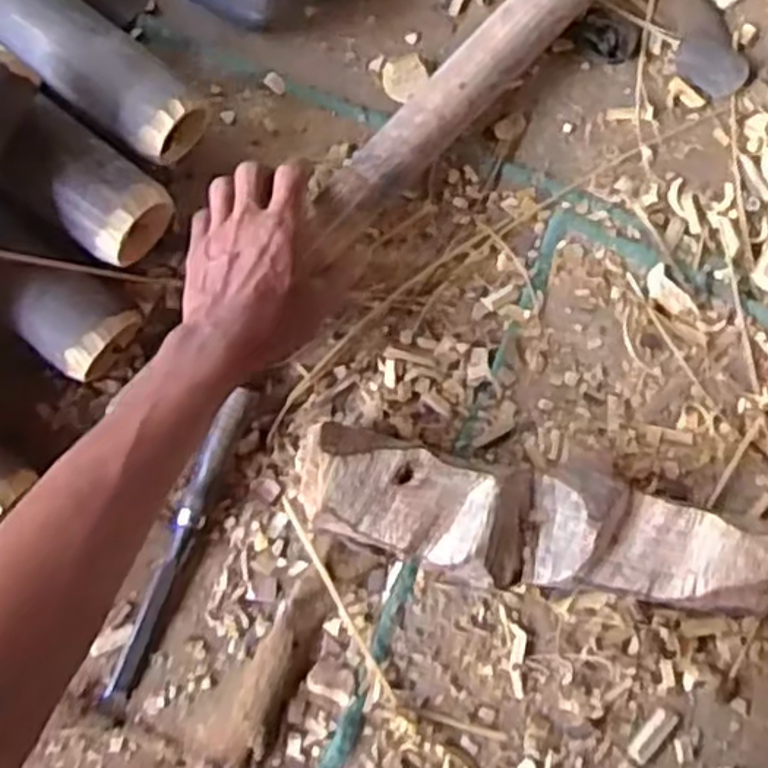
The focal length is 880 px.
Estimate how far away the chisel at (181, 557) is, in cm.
65.0
